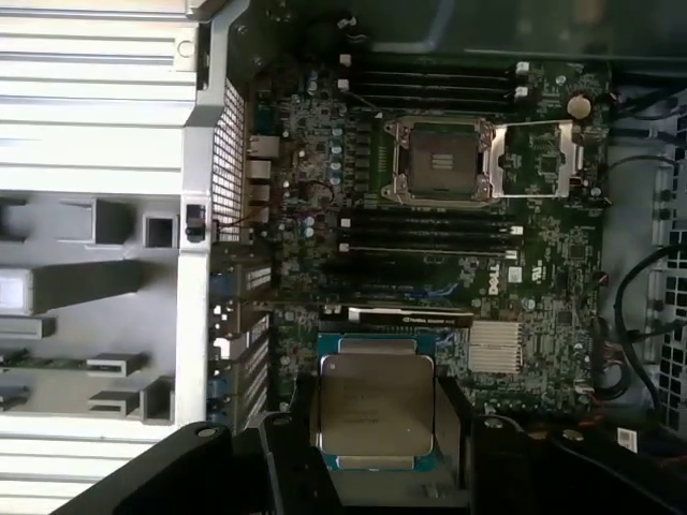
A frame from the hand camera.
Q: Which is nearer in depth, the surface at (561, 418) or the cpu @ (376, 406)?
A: The cpu @ (376, 406).
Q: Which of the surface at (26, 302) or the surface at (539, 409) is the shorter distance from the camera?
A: The surface at (26, 302).
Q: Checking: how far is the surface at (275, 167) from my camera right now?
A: 356 millimeters.
